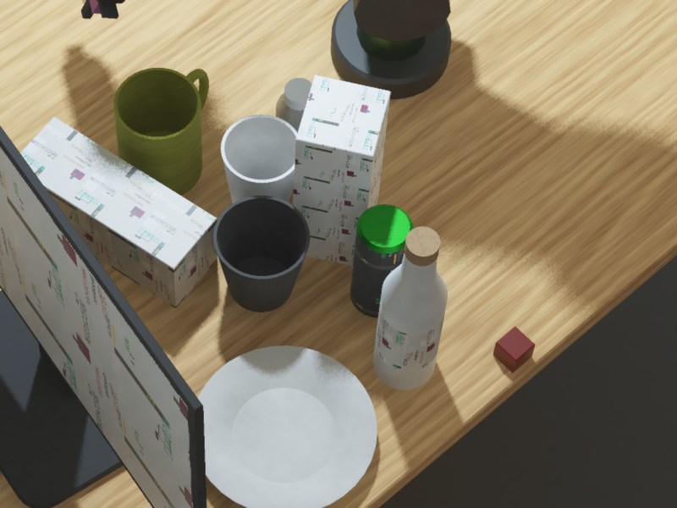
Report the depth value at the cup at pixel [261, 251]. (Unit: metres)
1.98 m

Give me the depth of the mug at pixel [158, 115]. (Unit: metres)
2.03 m

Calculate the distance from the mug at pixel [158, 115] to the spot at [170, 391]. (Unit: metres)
0.61 m

